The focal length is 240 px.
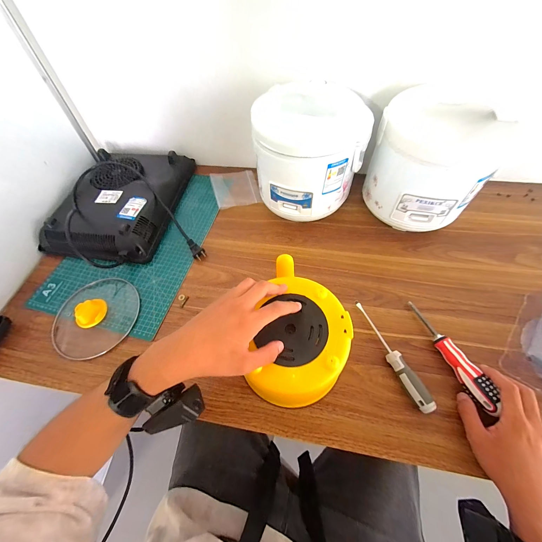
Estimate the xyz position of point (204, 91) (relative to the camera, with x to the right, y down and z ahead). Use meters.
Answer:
(-0.163, -0.437, 0.587)

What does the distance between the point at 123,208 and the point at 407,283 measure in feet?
2.03

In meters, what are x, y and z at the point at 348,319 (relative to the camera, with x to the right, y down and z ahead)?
(0.100, 0.062, 0.311)

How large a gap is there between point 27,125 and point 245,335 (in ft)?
2.15

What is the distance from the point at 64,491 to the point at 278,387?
23.9 cm

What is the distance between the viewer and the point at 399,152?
405mm

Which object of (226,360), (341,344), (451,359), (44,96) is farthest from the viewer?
(44,96)

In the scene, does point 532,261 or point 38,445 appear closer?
point 38,445

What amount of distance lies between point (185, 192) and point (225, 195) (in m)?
0.11

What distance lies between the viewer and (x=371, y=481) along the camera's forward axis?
442mm

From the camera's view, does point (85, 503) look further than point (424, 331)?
No

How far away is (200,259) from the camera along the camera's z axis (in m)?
0.52

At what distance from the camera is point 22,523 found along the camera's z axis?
21.1cm

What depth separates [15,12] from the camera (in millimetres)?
454

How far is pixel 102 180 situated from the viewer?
60.5 cm

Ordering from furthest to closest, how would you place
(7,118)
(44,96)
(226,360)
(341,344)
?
(44,96) > (7,118) > (341,344) > (226,360)

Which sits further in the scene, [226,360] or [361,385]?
[361,385]

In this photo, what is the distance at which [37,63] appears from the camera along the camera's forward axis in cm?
50.1

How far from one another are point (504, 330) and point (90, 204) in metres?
0.90

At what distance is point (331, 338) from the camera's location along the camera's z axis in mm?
301

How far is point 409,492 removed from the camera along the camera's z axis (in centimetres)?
43.4

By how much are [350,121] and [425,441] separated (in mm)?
501

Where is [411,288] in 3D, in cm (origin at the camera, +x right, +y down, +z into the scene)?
(26.7, 3.3, 45.8)
